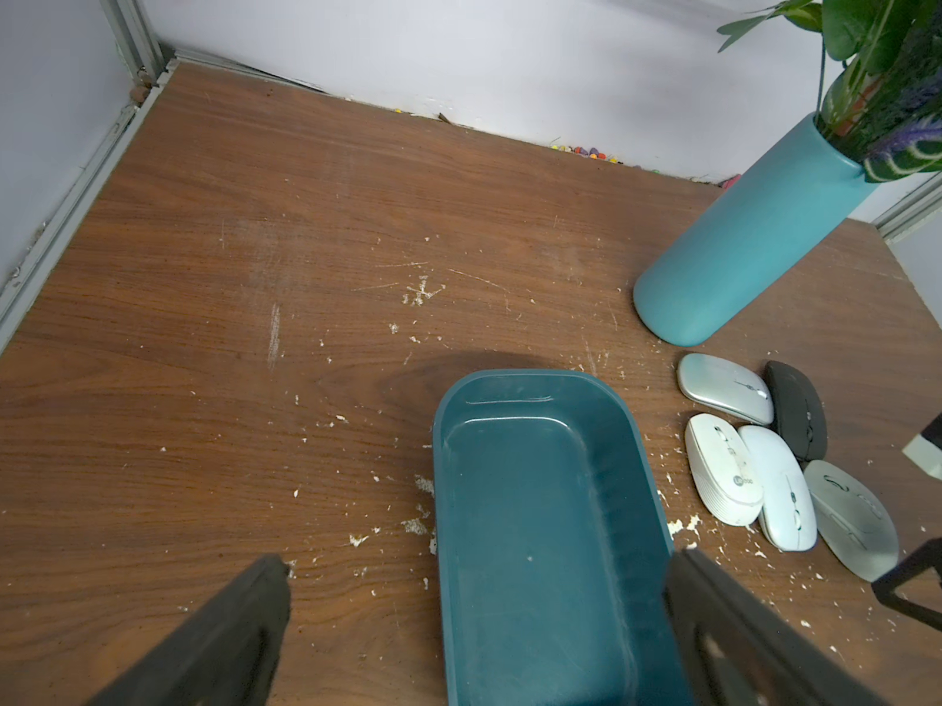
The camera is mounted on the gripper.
Is the fingertip distance to the vase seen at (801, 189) shorter than 700 millimeters? Reply YES or NO. -> YES.
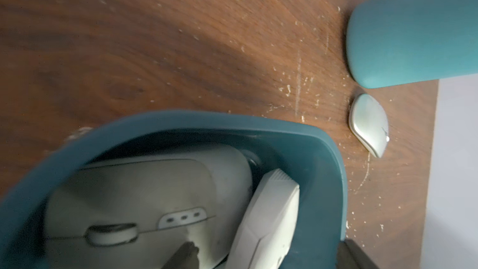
Is the fingertip distance to the small white mouse seen at (368, 121) shorter than 300 millimeters? Reply YES or NO. -> YES.
